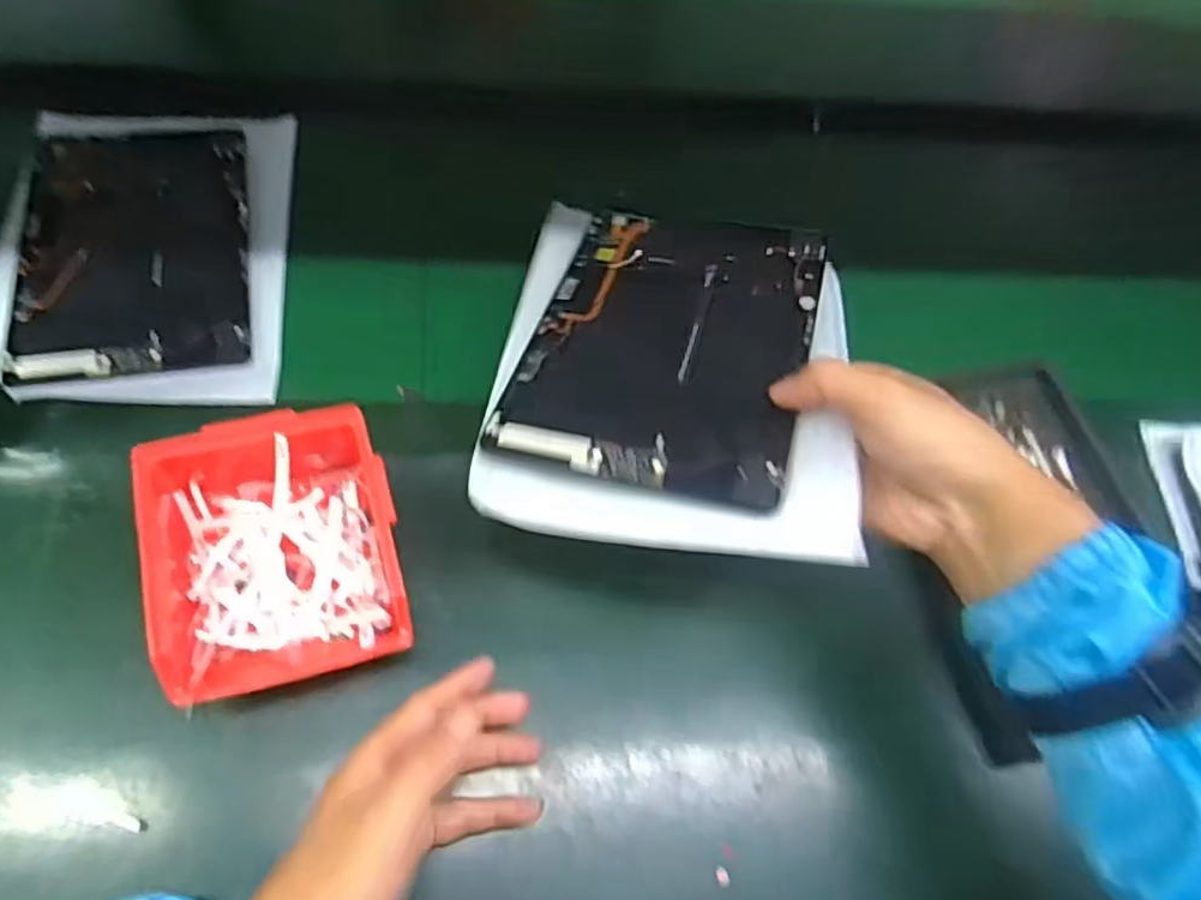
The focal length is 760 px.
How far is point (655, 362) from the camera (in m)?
0.443
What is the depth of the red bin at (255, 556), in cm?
41.2
